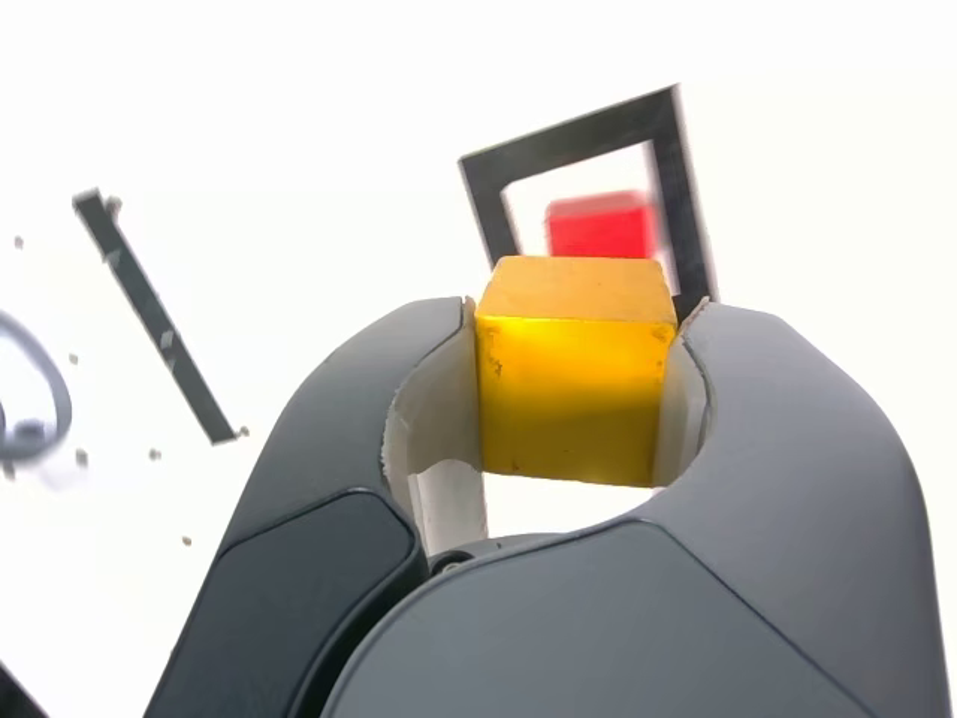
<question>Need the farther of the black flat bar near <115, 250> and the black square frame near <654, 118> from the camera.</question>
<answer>the black flat bar</answer>
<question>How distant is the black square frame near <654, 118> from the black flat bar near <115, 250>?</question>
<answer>roughly 26.8 centimetres</answer>
